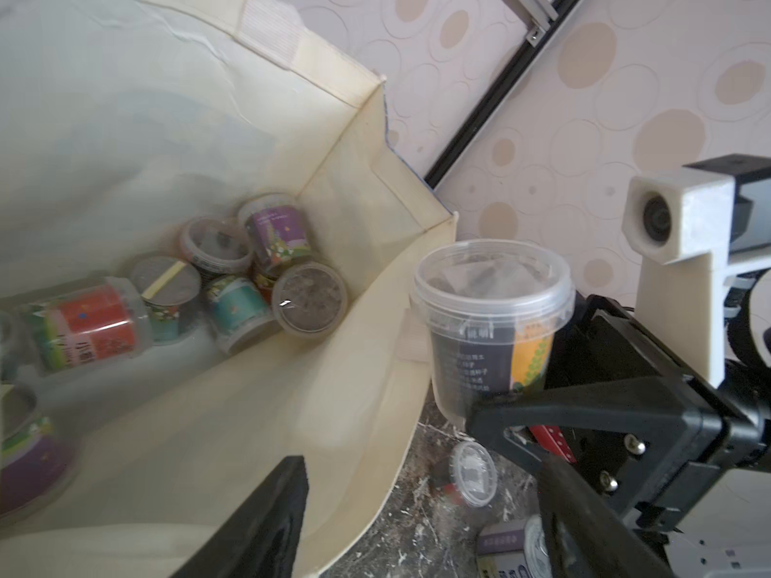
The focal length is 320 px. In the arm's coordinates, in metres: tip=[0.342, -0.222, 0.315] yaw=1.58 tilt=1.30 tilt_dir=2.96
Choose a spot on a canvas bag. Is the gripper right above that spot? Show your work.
Canvas bag: pixel (144, 113)
Spot straight below the gripper: (223, 571)
Offset right in the image ≈ -0.169 m
Offset up in the image ≈ 0.203 m
Image right, in the arm's axes = (cos(yaw), sin(yaw)) = (cos(1.58), sin(1.58)) = (-0.009, 1.000)
Image up, in the arm's axes = (-sin(yaw), cos(yaw)) = (-1.000, -0.009)
Move = offset right × image right + offset up × image up = -0.169 × (-0.009, 1.000) + 0.203 × (-1.000, -0.009) = (-0.201, -0.171) m
New position = tip + move = (0.342, -0.222) + (-0.201, -0.171) = (0.141, -0.393) m
Distance to move = √((-0.201)² + (-0.171)²) = 0.264 m
Lined up (within 0.02 m)? 0.264 ≥ 0.02, so no
